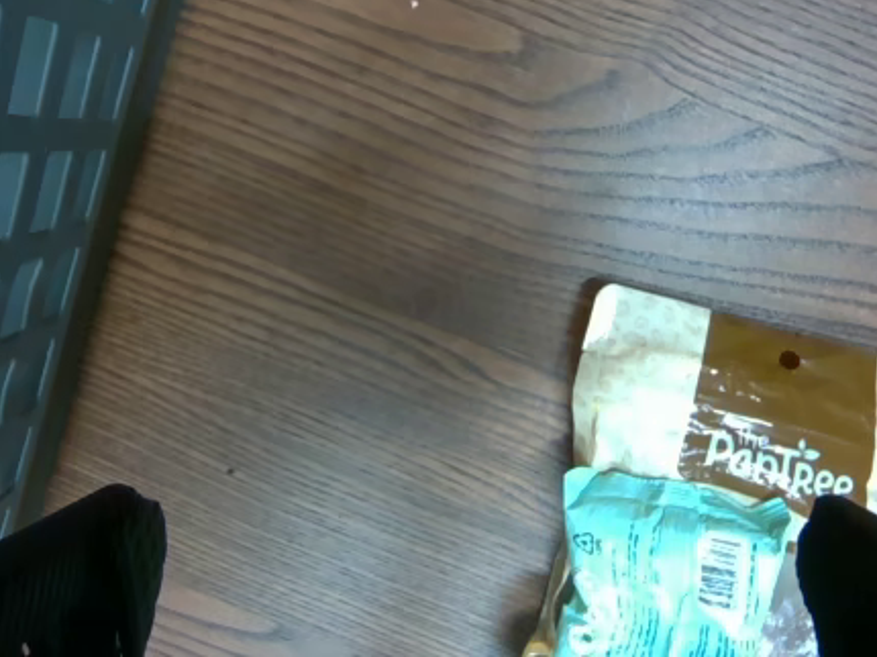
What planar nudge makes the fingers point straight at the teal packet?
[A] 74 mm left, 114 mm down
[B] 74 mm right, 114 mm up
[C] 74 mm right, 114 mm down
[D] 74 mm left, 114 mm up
C
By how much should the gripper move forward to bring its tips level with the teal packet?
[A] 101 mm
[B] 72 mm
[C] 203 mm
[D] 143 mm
A
